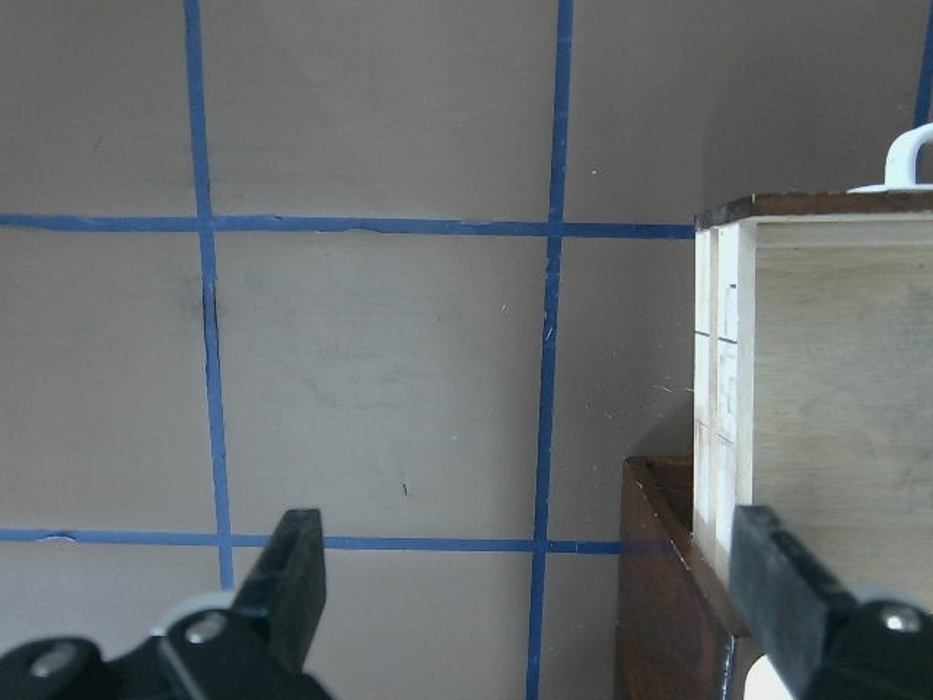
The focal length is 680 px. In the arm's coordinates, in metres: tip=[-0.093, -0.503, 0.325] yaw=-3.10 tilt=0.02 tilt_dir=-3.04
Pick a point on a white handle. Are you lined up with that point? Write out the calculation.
White handle: at (906, 149)
Going straight down, the gripper lands at: (496, 308)
Error right in the picture: about 0.196 m
Error up in the picture: about 0.095 m
Picture right, in the arm's axes = (cos(yaw), sin(yaw)) = (cos(-3.10), sin(-3.10)) = (-0.999, -0.042)
Picture up, in the arm's axes = (-sin(yaw), cos(yaw)) = (0.042, -0.999)
Move = error right * picture right + error up * picture up = 0.196 * (-0.999, -0.042) + 0.095 * (0.042, -0.999) = (-0.192, -0.103) m
Target = tip + move = (-0.093, -0.503) + (-0.192, -0.103) = (-0.285, -0.606) m
Distance to move = sqrt((-0.192)^2 + (-0.103)^2) = 0.218 m
Lined up (within 0.02 m)? 0.218 >= 0.02, so no
